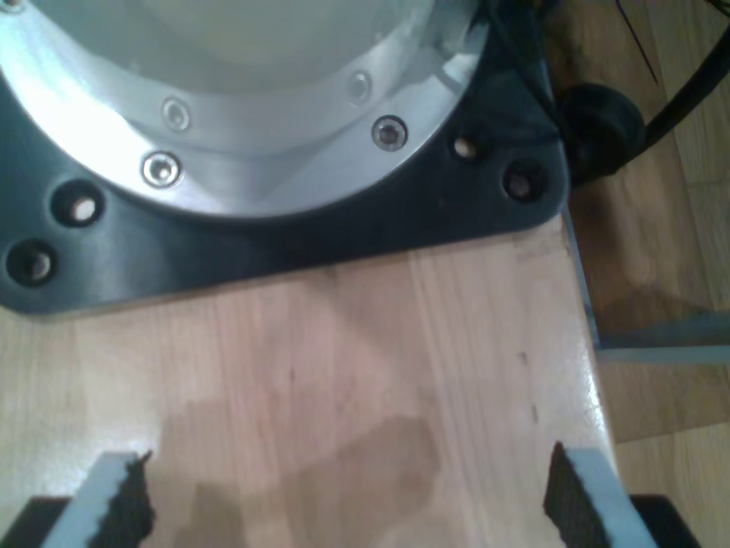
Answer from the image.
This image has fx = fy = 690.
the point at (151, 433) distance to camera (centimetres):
17.2
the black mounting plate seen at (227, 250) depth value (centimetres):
15.8
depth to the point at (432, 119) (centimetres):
16.3
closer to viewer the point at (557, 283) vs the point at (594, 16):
point at (557, 283)
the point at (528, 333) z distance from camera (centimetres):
18.2
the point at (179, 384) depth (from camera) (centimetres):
17.4
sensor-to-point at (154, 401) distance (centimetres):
17.3
